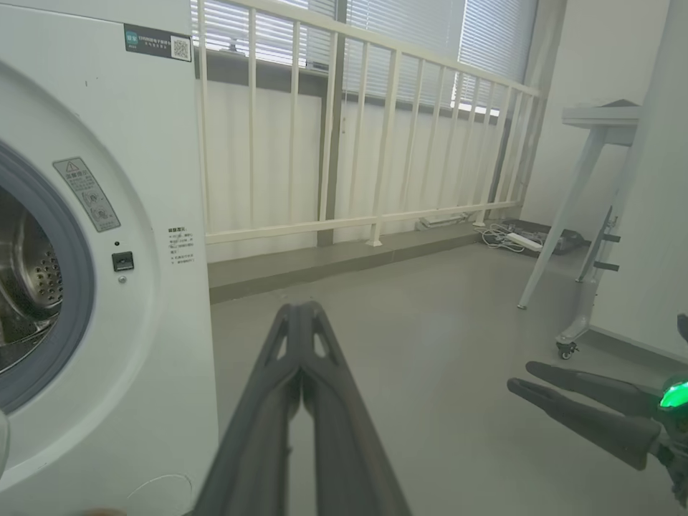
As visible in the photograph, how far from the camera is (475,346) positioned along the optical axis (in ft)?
3.79

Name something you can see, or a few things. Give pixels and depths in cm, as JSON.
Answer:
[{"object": "white railing", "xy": [353, 129], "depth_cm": 157.0}]

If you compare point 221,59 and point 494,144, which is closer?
point 221,59

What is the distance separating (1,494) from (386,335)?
0.99 m

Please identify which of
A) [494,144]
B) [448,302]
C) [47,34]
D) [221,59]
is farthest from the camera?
[494,144]

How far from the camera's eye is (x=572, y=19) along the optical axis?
2.14m

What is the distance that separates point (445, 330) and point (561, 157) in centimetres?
176.7

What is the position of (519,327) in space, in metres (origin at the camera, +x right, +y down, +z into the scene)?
(0.602, 0.240, 1.287)

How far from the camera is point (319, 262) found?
159.7cm

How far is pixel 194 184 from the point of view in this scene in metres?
0.40

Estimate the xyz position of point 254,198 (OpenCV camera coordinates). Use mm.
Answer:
(-359, -237, 1406)

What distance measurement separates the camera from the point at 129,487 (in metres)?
0.45

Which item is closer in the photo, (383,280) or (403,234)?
(383,280)

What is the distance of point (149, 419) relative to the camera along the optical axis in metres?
0.45

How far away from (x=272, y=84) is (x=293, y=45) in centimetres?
15.5

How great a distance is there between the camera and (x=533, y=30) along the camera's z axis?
2.17 meters

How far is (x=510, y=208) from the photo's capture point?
2534 millimetres

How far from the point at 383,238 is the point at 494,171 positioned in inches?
39.07
